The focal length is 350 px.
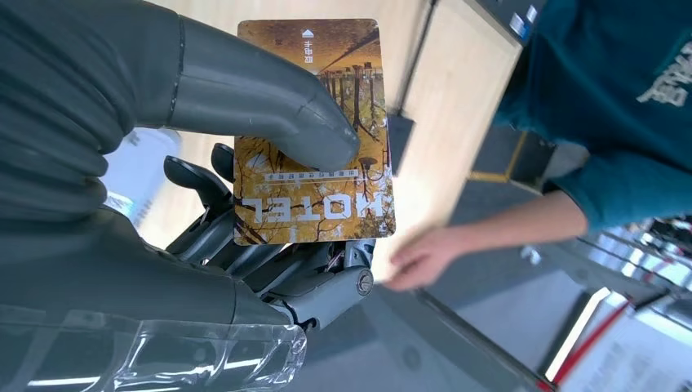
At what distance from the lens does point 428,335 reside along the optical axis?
136.1cm

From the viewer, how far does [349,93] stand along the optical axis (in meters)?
0.13

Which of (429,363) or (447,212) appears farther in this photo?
(429,363)

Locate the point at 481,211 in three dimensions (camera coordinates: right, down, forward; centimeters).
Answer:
(96.2, 8.3, 247.2)

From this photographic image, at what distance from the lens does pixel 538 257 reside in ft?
11.67

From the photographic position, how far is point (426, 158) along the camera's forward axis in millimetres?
464

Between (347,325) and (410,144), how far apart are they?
166.3 centimetres

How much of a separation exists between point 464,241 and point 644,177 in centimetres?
30.2

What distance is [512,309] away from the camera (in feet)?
12.03

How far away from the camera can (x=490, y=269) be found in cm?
290.5

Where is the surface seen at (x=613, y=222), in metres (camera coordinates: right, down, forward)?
(0.432, 0.036, 0.560)

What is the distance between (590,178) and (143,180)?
24.84 inches

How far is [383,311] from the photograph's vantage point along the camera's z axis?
1498 mm

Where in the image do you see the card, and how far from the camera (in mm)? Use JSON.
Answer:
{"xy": [326, 197], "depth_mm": 123}

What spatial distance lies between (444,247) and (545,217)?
18.2 centimetres

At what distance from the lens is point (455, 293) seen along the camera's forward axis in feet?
8.73

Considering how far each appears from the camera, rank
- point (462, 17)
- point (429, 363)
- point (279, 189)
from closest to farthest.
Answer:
point (279, 189), point (462, 17), point (429, 363)

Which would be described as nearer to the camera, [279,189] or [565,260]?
[279,189]
